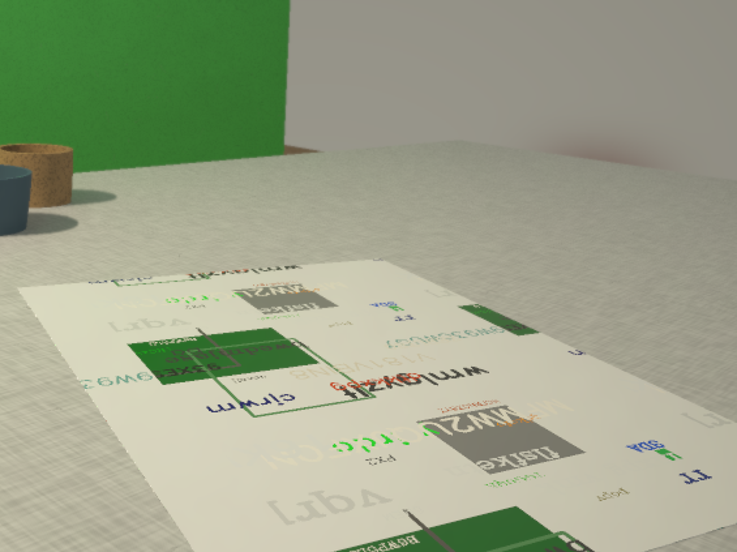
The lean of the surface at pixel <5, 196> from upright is 7°.
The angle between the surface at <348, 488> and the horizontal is 0°.
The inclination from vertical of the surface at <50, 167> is 2°.
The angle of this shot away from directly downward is 75°.
